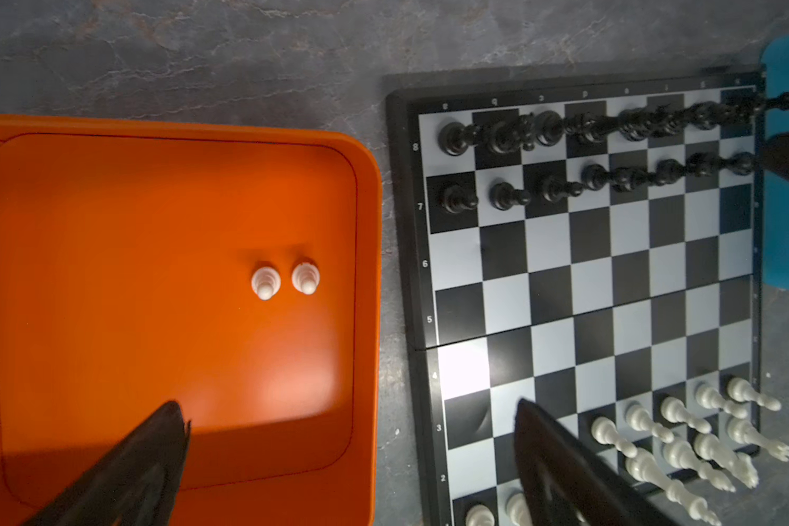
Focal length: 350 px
A vertical partition drawn in the image halfway between the square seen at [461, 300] and the white pawn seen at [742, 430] splits the picture in two. Which part holds the white pawn: left or right?
a. left
b. right
b.
If you read the image row by row starting at the bottom edge, which of the white pawn or the square comes up first?
a. the white pawn
b. the square
a.
Looking through the wrist camera, on which side of the gripper would you find the square: left or right?
a. left
b. right
b.
If a tool sits on the right side of the white pawn in the camera's view and pushes it sideways, will the white pawn move away from the gripper?
a. yes
b. no
b.
Would a gripper starting at the right edge of the image have less or more risk of hitting the board seen at [584, 303] than one at the left edge?
a. less
b. more
b.
